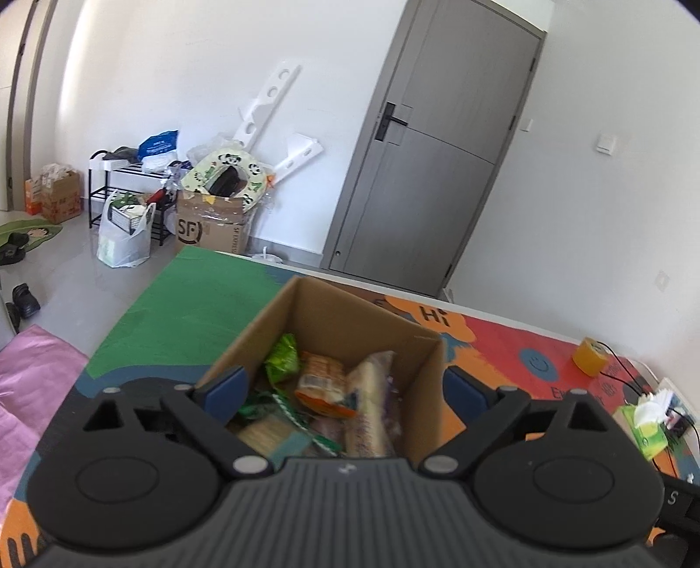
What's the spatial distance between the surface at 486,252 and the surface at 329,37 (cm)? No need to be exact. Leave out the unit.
151
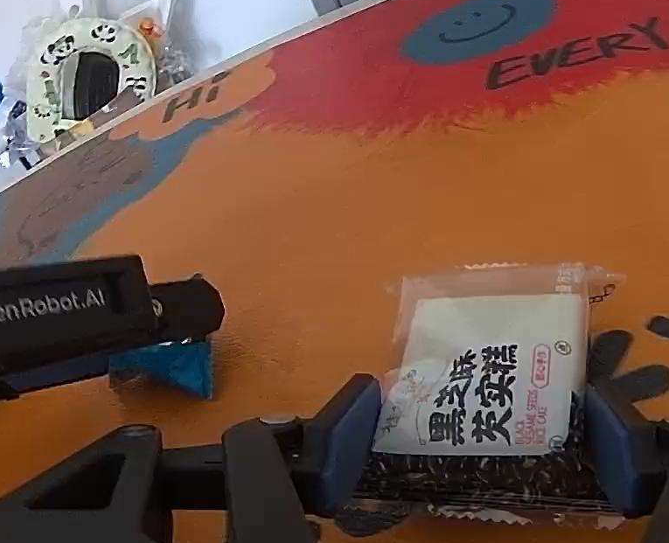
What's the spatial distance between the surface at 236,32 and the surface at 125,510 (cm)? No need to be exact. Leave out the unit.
194
